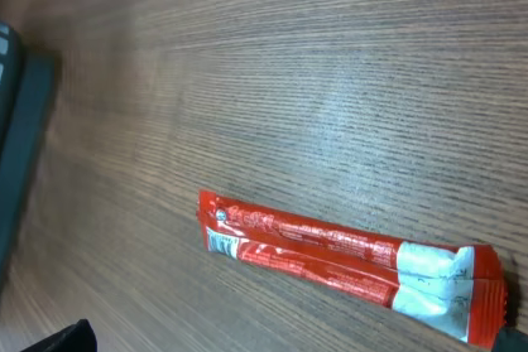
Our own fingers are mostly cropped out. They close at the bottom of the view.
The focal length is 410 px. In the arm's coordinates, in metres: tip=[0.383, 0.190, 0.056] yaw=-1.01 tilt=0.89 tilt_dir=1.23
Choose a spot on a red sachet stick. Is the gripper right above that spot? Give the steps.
Red sachet stick: at (349, 259)
Spot straight below the gripper: (409, 326)
Gap right in the image ≈ -0.016 m
Gap up in the image ≈ 0.024 m
Image right, in the arm's axes = (cos(yaw), sin(yaw)) = (cos(-1.01), sin(-1.01)) = (0.532, -0.847)
Image up, in the arm's axes = (-sin(yaw), cos(yaw)) = (0.847, 0.532)
Move = gap right × image right + gap up × image up = -0.016 × (0.532, -0.847) + 0.024 × (0.847, 0.532) = (0.012, 0.026) m
Goal = tip + move = (0.383, 0.190) + (0.012, 0.026) = (0.395, 0.216) m
Distance to move = √(0.012² + 0.026²) = 0.029 m
Lined up (within 0.02 m)? 0.029 ≥ 0.02, so no
